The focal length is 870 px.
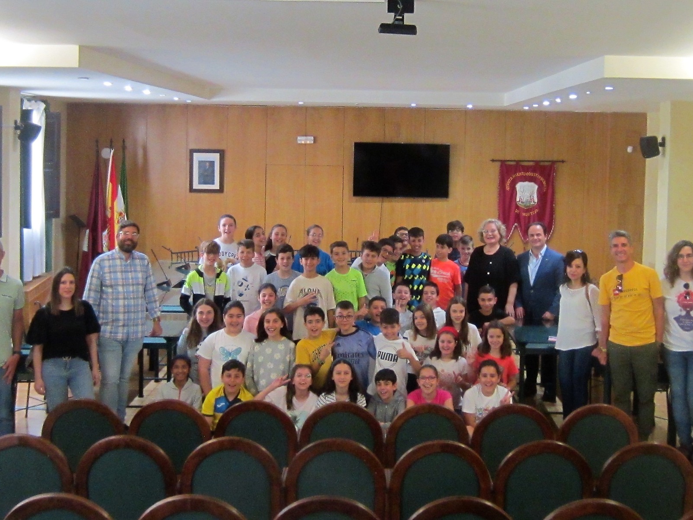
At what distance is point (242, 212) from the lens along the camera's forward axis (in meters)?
11.9

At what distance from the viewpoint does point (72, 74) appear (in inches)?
281

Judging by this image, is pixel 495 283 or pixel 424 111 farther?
pixel 424 111

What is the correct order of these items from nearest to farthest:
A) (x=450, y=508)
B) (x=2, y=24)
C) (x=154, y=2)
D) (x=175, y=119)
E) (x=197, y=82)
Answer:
(x=450, y=508) < (x=154, y=2) < (x=2, y=24) < (x=197, y=82) < (x=175, y=119)

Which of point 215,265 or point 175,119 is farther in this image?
point 175,119

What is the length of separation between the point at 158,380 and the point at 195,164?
4.61 metres

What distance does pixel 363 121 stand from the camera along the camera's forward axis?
11810 mm

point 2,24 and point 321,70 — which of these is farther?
point 321,70

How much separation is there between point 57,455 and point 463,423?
190cm

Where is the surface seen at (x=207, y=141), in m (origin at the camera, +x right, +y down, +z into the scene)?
(-1.88, -1.60, 11.83)

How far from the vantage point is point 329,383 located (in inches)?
201

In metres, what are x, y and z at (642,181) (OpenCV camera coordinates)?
(4.09, -1.08, 11.89)

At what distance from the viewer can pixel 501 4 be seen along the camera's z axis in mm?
4455

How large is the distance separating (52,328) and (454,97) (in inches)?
263

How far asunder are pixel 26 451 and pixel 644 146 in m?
7.35

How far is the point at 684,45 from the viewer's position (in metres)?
5.78

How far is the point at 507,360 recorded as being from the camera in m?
5.85

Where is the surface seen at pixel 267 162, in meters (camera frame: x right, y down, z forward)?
(-1.07, -1.33, 11.86)

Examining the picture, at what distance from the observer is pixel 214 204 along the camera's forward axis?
11881 millimetres

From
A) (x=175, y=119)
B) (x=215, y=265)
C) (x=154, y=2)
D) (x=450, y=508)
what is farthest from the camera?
(x=175, y=119)

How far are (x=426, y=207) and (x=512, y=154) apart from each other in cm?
139

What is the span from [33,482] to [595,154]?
32.2 feet

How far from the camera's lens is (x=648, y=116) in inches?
455
